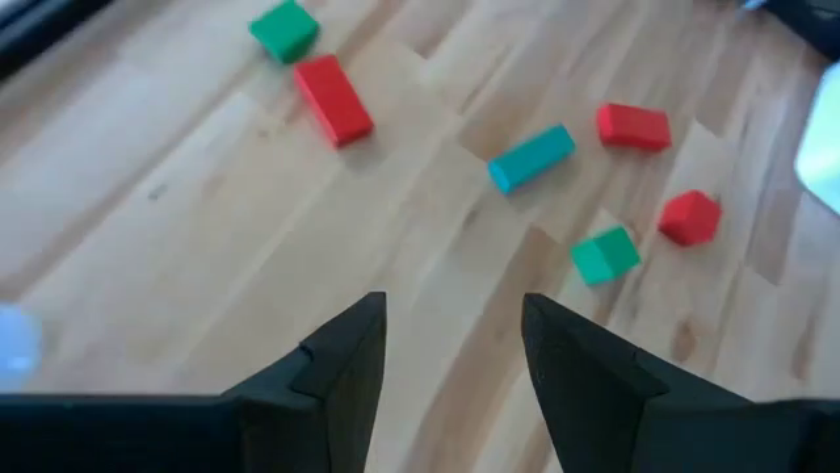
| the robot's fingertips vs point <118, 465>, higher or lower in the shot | higher |
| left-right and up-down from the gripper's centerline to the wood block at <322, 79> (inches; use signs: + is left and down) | [3.1, -2.4] |
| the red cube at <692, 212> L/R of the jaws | right |
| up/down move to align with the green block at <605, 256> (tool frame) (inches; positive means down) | 2.2 |
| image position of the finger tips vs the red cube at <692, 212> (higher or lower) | lower |
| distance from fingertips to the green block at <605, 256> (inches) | 8.7 |
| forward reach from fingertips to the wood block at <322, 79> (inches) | 8.4 |
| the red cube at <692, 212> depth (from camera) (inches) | 12.9 |
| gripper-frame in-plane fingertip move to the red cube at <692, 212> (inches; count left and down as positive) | [-7.8, 1.4] |
